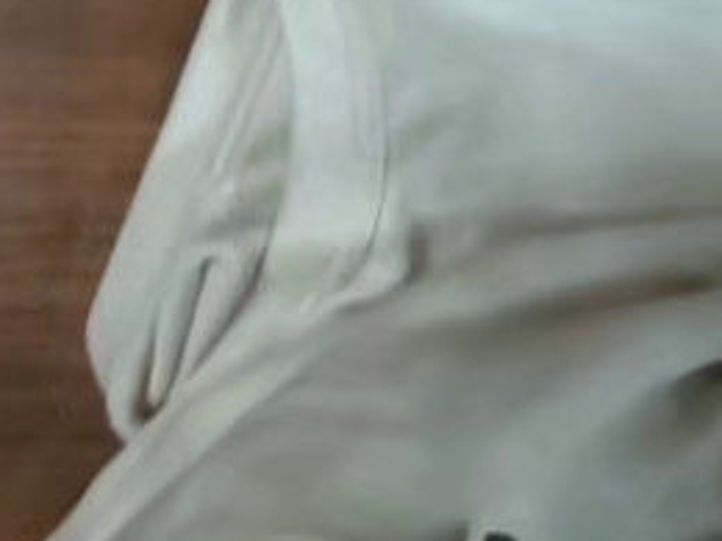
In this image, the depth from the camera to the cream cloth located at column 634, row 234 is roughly 17.4 cm.
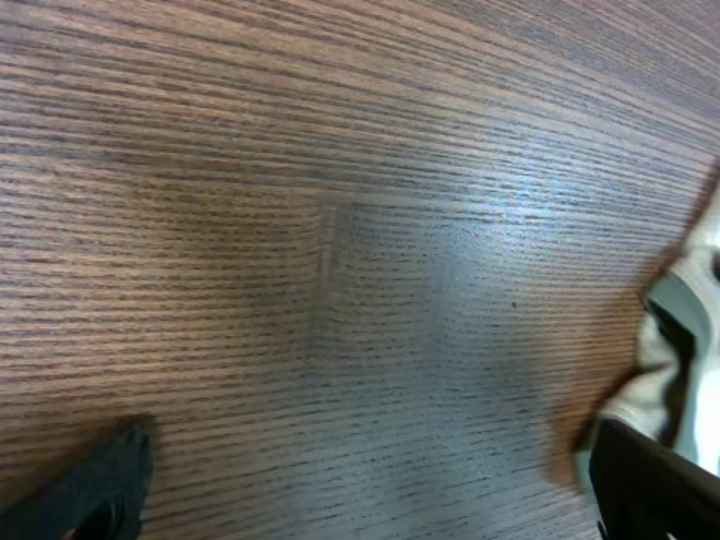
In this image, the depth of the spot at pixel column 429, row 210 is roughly 12.5 cm.
